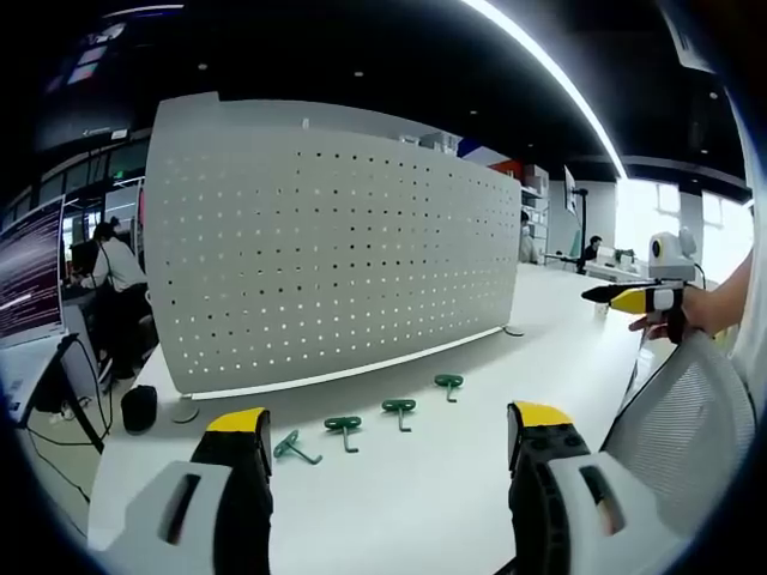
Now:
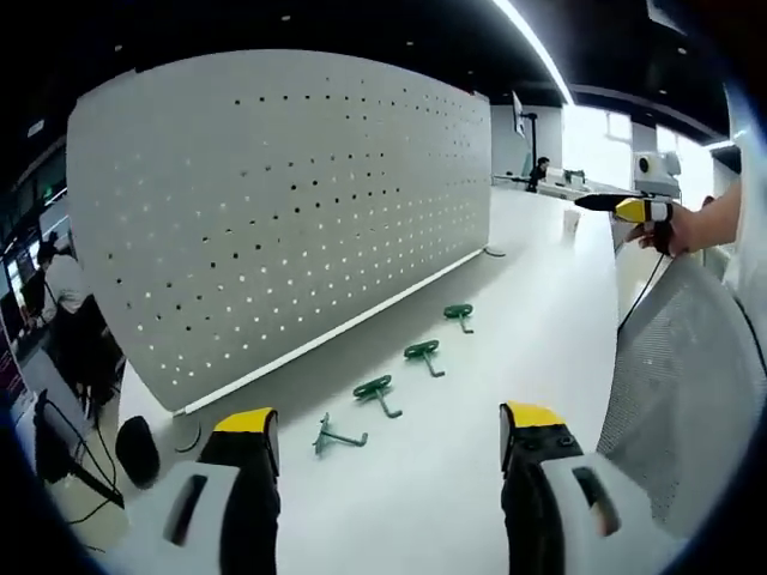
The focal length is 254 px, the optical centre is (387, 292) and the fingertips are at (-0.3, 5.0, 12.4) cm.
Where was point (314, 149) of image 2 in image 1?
[356, 217]
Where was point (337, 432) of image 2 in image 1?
[300, 448]
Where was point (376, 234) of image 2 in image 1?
[400, 298]
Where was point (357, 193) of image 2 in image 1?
[388, 260]
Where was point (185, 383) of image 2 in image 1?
[198, 375]
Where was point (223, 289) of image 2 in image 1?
[249, 314]
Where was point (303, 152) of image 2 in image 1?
[346, 218]
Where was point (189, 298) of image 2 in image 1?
[220, 313]
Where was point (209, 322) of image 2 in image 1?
[230, 336]
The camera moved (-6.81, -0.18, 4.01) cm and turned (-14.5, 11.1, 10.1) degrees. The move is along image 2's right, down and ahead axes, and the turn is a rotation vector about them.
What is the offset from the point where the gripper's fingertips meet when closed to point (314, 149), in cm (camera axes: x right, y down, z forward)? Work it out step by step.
Match in image 1: (356, 217)
Lens distortion: too large to triangulate
Estimated depth ~ 23.6 cm
Right of the camera ~ -7.9 cm
Down from the camera ~ -15.6 cm
Offset = (right, down, depth) - fingertips = (-7.9, -15.6, 23.6) - (-0.3, 5.0, 12.4) = (-7.6, -20.6, 11.2) cm
Would closing now pinch that exact spot? no
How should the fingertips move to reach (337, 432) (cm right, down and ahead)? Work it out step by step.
Match in image 1: (300, 448)
Lens distortion: significant, but it mostly cancels in the depth
Corrected for the turn = (300, 448) rotated by (14.5, -11.1, -10.1) degrees = (278, 394)
Shift in x = 278 - 337 = -59 px
Pixels from centre = 278 - 387 = -109 px
Depth = (focal length * move right - pixels from centre * move ahead) / shift = (254 * (-6.81) - (-109) * 4.01) / (-59) = (-1729.74 - (-437.09)) / (-59) = -1292.65 / (-59) = 21.9 cm
Right of the camera ~ -4.9 cm
Down from the camera ~ 13.8 cm
Offset = (right, down, depth) - fingertips = (-4.9, 13.8, 21.9) - (-0.3, 5.0, 12.4) = (-4.6, 8.8, 9.5) cm
Would closing now pinch that exact spot? no
